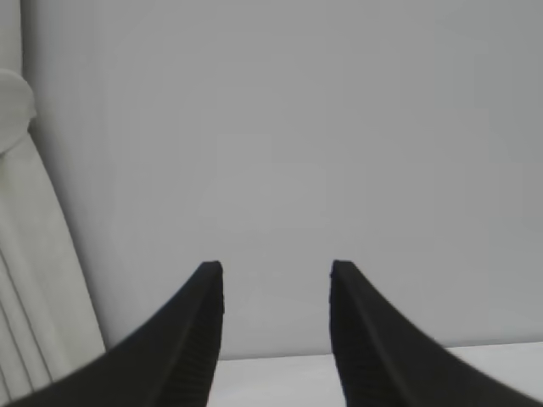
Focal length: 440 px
The actual distance between the spot at pixel (388, 370) and the spot at pixel (25, 260) is close to 59 centimeters.
The camera is separated from the spot at pixel (388, 370) by 7 centimeters.
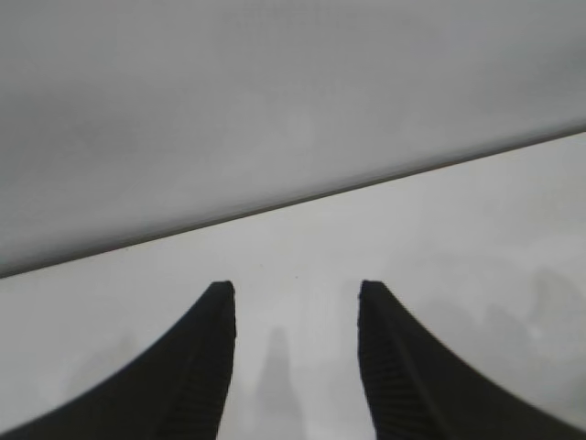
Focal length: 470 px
The actual distance between the spot at pixel (6, 44) and the spot at pixel (124, 119) is close to 5 centimeters.
The camera is separated from the spot at pixel (3, 210) by 23 centimeters.
